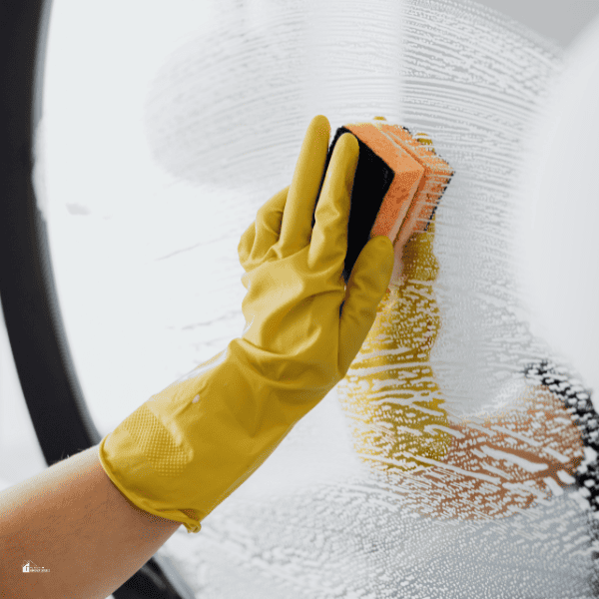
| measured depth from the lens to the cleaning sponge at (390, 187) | 28 centimetres |
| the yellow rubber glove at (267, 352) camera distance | 30 centimetres |
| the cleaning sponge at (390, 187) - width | 7 centimetres |
